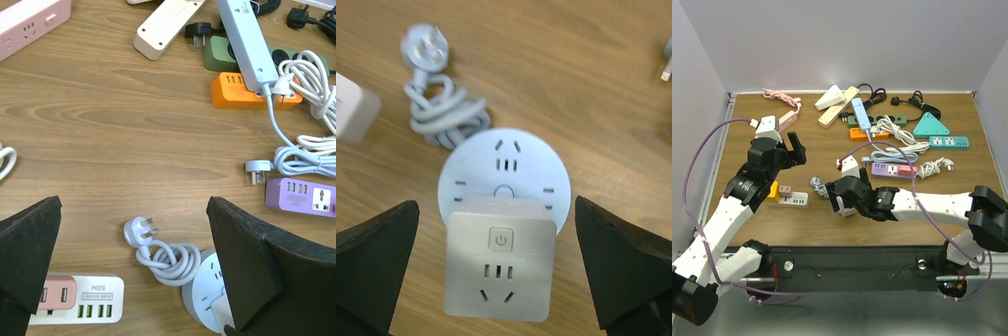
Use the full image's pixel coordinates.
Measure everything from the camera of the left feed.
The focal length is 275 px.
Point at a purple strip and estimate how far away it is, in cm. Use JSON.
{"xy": [312, 197], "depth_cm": 41.7}
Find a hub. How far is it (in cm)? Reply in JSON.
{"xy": [203, 287], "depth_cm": 33.6}
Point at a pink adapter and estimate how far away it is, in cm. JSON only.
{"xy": [56, 294], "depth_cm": 24.9}
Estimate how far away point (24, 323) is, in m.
0.106
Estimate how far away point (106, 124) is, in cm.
38.5
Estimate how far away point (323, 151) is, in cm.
45.8
